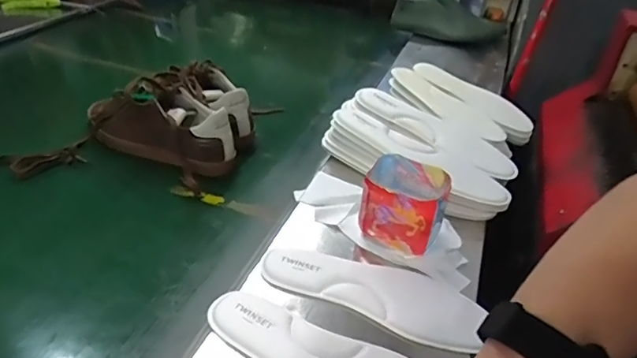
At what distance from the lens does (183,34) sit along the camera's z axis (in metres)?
1.791

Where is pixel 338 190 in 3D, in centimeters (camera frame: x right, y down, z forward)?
(2.8, 1.6, 70.5)

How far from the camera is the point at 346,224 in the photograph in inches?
24.82

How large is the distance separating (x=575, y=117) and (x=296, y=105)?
1.203 m

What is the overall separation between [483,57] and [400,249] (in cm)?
88.3

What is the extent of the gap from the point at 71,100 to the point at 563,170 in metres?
1.434

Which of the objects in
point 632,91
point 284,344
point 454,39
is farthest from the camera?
point 454,39

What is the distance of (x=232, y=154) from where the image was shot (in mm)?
744

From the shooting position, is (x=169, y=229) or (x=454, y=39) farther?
(x=454, y=39)

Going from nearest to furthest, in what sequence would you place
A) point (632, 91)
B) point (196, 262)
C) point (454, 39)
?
point (196, 262) → point (632, 91) → point (454, 39)

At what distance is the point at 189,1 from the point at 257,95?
42.4 centimetres

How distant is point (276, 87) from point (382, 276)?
1.481 metres

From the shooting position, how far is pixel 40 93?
1.597 meters

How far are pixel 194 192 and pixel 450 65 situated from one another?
0.816 metres

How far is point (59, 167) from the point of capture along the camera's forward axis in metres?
0.730

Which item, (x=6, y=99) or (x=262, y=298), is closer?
(x=262, y=298)

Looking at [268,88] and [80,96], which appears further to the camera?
[268,88]

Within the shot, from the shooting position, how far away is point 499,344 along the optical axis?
0.893 feet

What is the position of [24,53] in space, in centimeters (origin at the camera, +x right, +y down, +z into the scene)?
(-89.9, -38.4, 155.6)

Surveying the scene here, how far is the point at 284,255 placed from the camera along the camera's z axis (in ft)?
1.852

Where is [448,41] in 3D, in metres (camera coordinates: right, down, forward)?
(0.343, -0.361, 1.337)

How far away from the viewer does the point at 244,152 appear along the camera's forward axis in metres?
0.815

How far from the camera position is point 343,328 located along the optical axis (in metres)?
0.497
